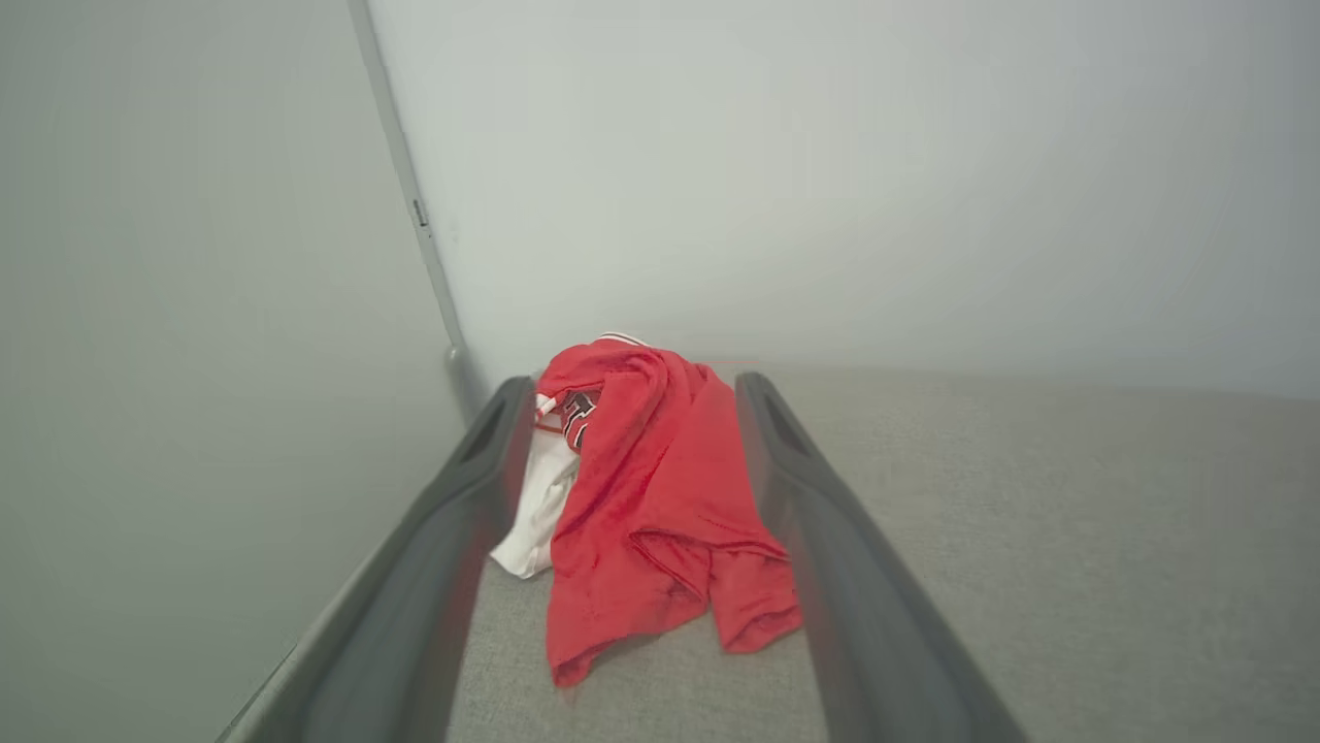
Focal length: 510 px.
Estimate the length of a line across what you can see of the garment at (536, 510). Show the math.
Physical size ~ 9.5 cm
Endpoints: (514, 575), (563, 437)
Apparent size = sqrt((563 - 514)**2 + (575 - 437)**2) = 146 px
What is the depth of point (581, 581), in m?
0.262
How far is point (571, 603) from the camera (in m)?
0.250
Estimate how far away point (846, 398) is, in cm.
41.0
